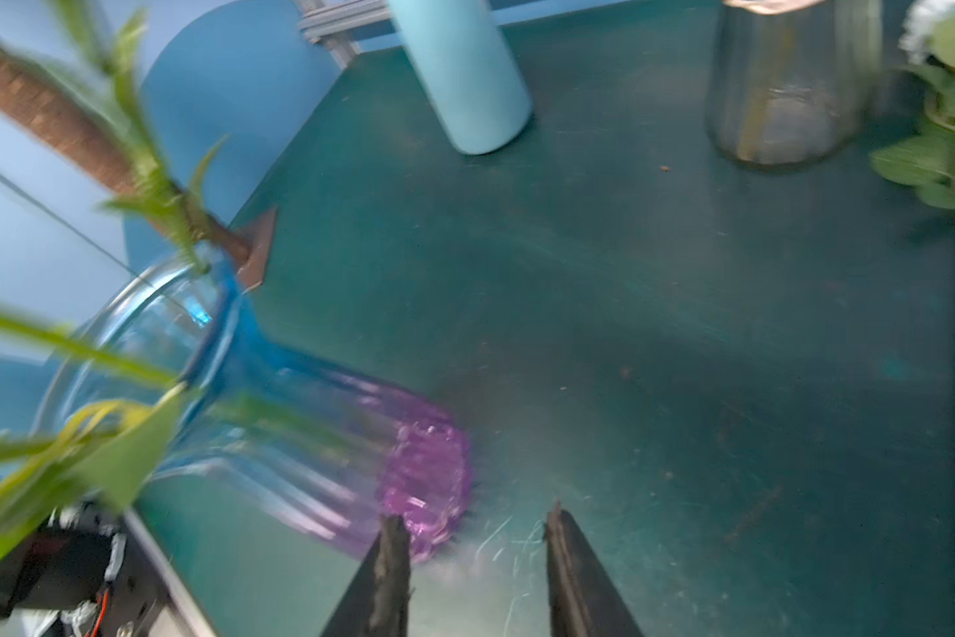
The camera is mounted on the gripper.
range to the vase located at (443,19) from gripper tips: 41 centimetres.
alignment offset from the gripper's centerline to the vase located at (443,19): 2 centimetres left, then 12 centimetres up.
